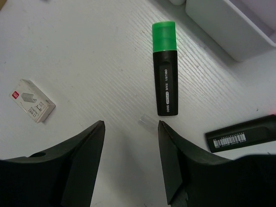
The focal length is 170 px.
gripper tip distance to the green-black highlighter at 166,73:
0.076 metres
